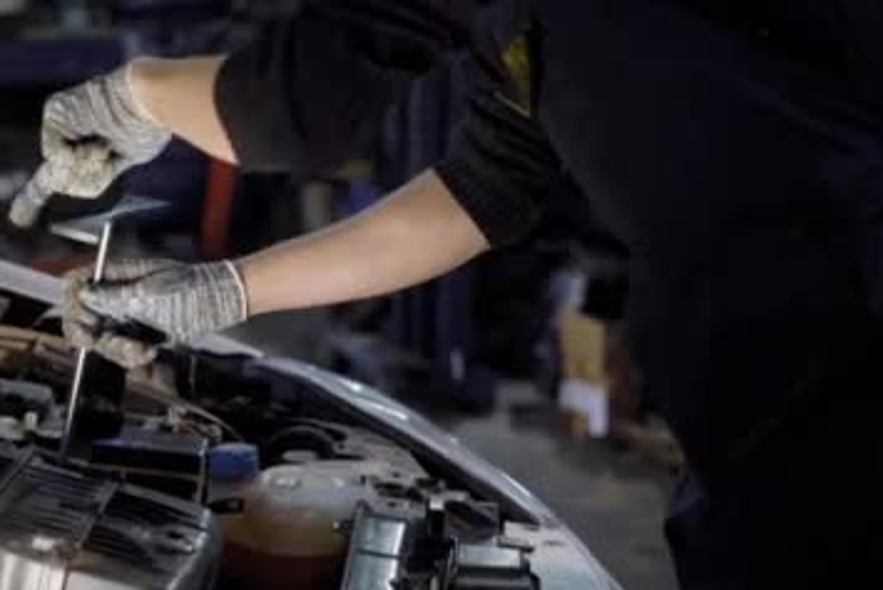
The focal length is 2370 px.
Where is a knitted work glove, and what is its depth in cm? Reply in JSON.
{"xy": [88, 143], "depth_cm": 229.0}
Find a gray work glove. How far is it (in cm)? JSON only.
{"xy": [150, 304], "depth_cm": 225.6}
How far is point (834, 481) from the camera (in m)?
1.87
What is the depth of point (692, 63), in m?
1.88
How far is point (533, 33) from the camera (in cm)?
193.7
